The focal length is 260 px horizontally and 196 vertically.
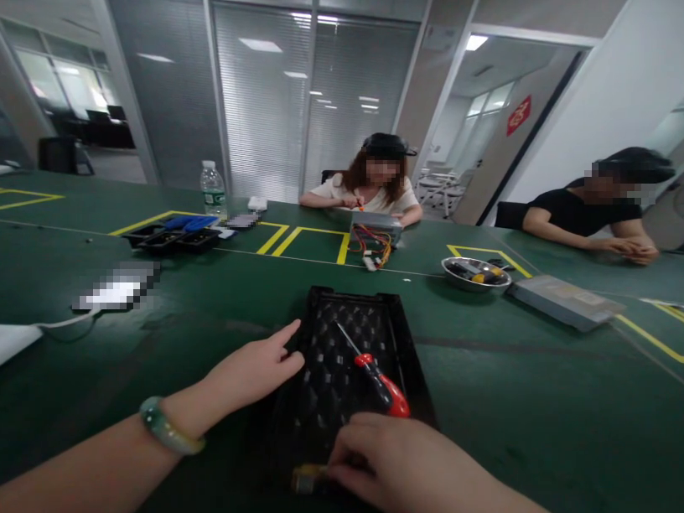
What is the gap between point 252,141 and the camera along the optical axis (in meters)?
3.282

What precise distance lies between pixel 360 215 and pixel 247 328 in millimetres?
609

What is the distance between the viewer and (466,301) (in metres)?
0.590

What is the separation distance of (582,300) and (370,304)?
1.574ft

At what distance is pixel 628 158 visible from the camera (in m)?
1.104

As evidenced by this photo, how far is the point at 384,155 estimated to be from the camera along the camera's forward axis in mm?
1038

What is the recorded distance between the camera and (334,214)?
4.048 ft

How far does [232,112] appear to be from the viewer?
2.969m

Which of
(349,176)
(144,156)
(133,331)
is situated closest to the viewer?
(133,331)

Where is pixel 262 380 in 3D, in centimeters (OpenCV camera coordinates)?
(-8.5, 17.7, 27.0)

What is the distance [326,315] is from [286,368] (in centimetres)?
18.0

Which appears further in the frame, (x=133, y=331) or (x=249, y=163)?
(x=249, y=163)

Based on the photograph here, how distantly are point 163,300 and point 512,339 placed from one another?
0.652m

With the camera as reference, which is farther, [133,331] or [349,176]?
[349,176]

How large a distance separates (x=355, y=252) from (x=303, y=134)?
2752 millimetres

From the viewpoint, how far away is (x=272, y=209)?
1.289 m

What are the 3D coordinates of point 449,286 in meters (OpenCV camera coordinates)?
(0.265, 0.100, 0.641)

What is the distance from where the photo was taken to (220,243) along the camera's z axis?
732 mm

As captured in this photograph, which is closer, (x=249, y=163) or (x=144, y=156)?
(x=249, y=163)

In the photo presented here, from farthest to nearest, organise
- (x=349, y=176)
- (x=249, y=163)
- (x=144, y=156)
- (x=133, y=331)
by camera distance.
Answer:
1. (x=144, y=156)
2. (x=249, y=163)
3. (x=349, y=176)
4. (x=133, y=331)

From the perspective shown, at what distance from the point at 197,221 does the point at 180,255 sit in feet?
0.513

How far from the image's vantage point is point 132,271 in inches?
21.38

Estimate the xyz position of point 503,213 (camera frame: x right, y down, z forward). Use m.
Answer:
(0.976, -0.341, 1.595)
